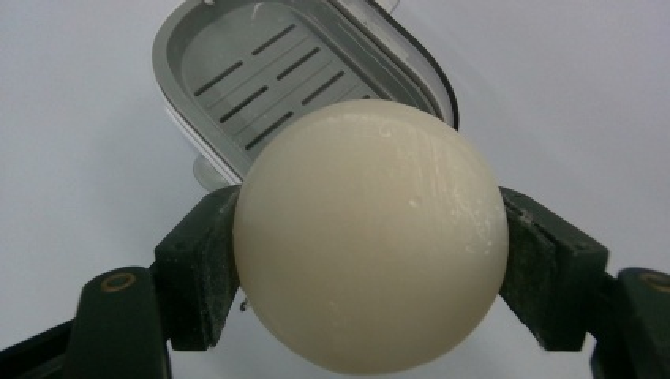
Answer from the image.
Prompt: How much more depth does point (79, 243) have than point (231, 142) (centimetres)?
Response: Subtracting the depth of point (231, 142) from that of point (79, 243) gives 5.6 centimetres.

Prompt: Depth of point (525, 54) from the viewer (centimetres)?
Response: Seen from the camera, point (525, 54) lies at a depth of 18.2 centimetres.

Prompt: how far point (79, 243) from point (94, 95)
Report lengths in centimetres.
Response: Point (79, 243) and point (94, 95) are 8.6 centimetres apart.

